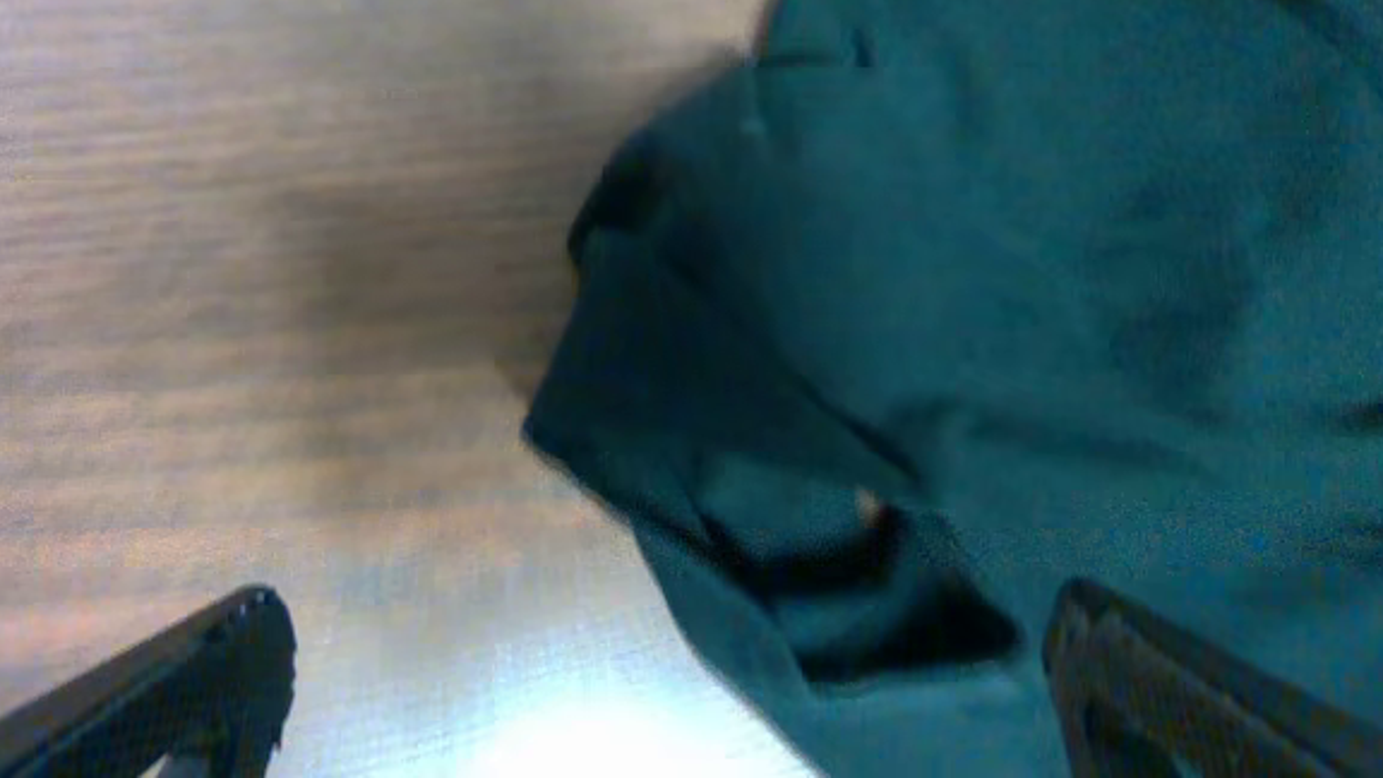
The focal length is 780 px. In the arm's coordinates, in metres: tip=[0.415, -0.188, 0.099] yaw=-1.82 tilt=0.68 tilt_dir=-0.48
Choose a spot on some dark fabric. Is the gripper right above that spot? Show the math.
Dark fabric: at (997, 258)
Where the gripper would land: (572, 562)
Gap right in the image ≈ 0.118 m
Gap up in the image ≈ 0.086 m
Image right, in the arm's axes = (cos(yaw), sin(yaw)) = (cos(-1.82), sin(-1.82)) = (-0.247, -0.969)
Image up, in the arm's axes = (-sin(yaw), cos(yaw)) = (0.969, -0.247)
Move = gap right × image right + gap up × image up = 0.118 × (-0.247, -0.969) + 0.086 × (0.969, -0.247) = (0.054, -0.136) m
Target = tip + move = (0.415, -0.188) + (0.054, -0.136) = (0.469, -0.324) m
Distance to move = √(0.054² + (-0.136)²) = 0.146 m
Lined up (within 0.02 m)? 0.146 ≥ 0.02, so no
